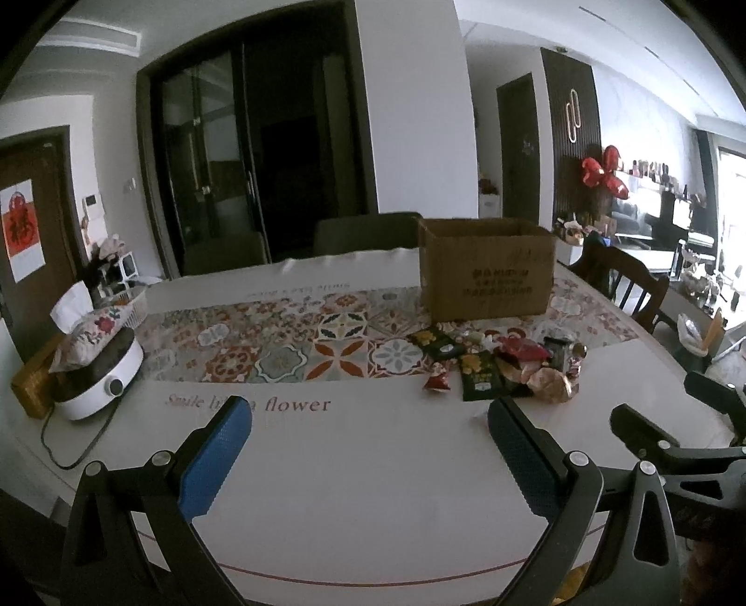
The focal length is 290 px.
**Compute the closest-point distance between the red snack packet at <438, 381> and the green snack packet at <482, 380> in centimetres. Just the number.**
2.0

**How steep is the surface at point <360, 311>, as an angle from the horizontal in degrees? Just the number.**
0

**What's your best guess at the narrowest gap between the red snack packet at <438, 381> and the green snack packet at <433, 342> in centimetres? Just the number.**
0.8

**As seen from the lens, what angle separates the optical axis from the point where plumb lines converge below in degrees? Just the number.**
63

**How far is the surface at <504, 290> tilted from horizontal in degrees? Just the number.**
88

